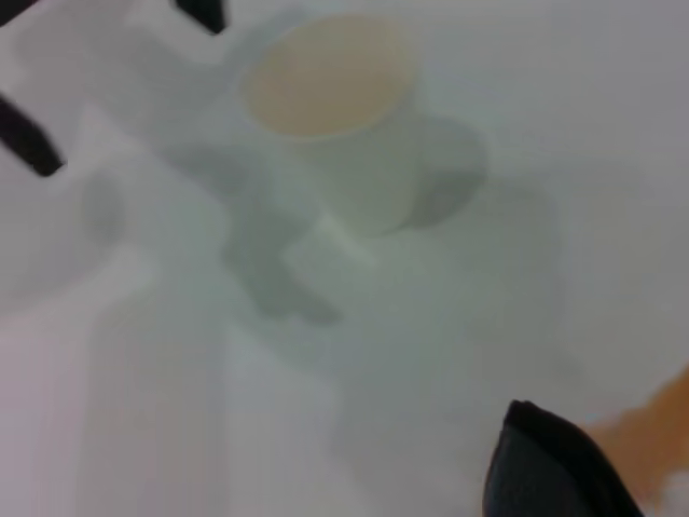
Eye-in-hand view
Input: Camera distance of the orange stain @ <651, 432>? A rough figure will do.
Output: roughly 25 cm
Input: the camera and pixel <468, 162> less than 70 cm apart?
Output: yes
Input: what is distance of pixel <309, 371> to the camera
A rough figure will do.
Output: roughly 30 cm
Input: Please compute the straight-line distance between pixel <628, 298> and the orange stain @ <651, 432>. A rough figure will do.
Output: roughly 6 cm
Input: Roughly how far is pixel <550, 33> from pixel <309, 371> in the actual scene? A rough figure will do.
Output: roughly 23 cm
Input: What distance is pixel <305, 89> from the camera at? A rough figure will do.
Output: roughly 31 cm
